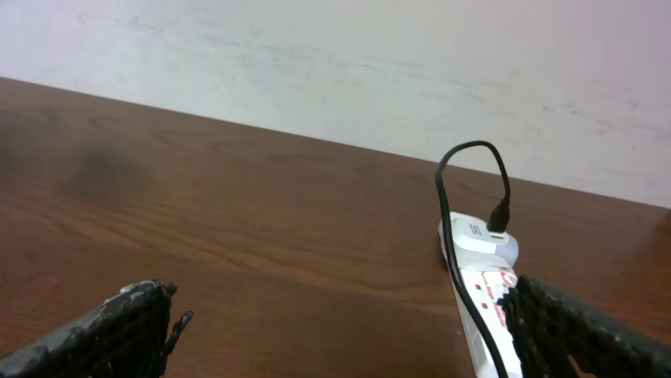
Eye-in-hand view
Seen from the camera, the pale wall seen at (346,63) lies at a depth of 55 cm.
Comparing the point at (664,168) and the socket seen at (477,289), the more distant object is the point at (664,168).
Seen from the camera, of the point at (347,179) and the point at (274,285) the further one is the point at (347,179).
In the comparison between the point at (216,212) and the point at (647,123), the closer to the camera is the point at (216,212).
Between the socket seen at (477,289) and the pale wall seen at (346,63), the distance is 40 cm.
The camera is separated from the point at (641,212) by 56 cm.
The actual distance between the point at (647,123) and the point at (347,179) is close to 48 cm.
